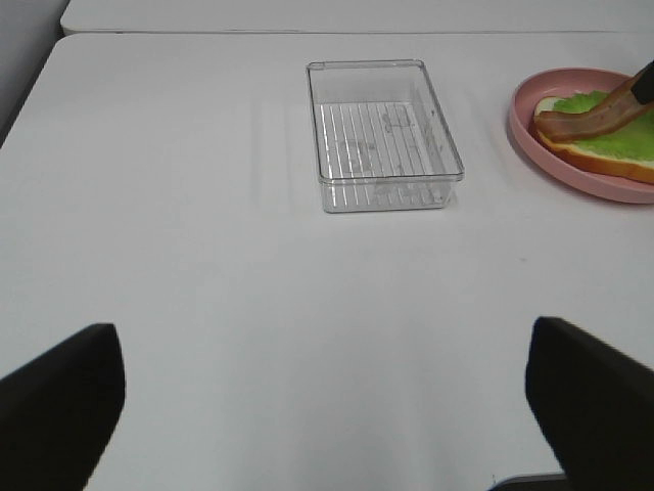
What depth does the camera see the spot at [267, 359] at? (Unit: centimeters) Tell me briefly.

Around 38.1 cm.

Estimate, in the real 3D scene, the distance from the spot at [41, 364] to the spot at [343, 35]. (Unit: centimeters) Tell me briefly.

Best guess: 66.7 cm.

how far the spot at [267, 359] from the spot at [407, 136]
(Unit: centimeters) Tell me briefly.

Just about 29.9 cm.

